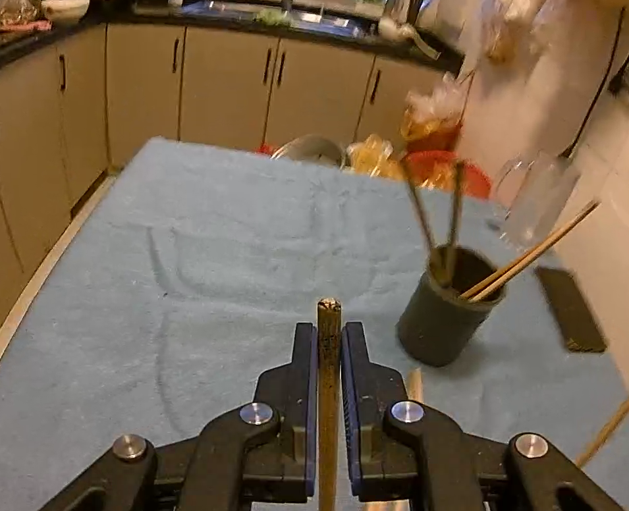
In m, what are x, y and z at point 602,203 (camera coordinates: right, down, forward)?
(0.542, -0.089, 0.615)

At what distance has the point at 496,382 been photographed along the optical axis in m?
0.38

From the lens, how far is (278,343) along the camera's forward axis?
374 millimetres

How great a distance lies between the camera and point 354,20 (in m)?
1.68

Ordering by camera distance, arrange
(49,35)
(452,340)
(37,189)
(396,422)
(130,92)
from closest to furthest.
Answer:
(396,422)
(452,340)
(49,35)
(37,189)
(130,92)

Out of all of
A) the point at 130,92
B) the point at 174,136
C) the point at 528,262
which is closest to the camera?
the point at 528,262

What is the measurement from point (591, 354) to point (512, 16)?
0.85 meters

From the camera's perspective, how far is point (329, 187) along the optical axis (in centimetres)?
60.1

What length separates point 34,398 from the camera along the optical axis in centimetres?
26.5

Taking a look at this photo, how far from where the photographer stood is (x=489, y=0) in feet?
3.30

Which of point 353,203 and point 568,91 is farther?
point 568,91

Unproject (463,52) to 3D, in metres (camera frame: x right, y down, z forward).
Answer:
(0.577, -0.780, 1.347)

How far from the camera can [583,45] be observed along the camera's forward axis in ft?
1.91

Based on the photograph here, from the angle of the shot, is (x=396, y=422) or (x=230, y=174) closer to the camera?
(x=396, y=422)

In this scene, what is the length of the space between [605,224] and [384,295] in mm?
492

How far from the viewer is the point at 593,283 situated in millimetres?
623

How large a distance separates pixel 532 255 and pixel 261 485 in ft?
1.10

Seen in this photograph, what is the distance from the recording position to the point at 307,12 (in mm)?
1650

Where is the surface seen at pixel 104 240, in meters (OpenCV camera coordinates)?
(-0.243, -0.015, 0.423)

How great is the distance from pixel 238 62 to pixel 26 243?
1.01m

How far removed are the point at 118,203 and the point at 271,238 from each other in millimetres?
206

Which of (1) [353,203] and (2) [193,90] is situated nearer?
(1) [353,203]

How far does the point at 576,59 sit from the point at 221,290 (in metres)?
0.76
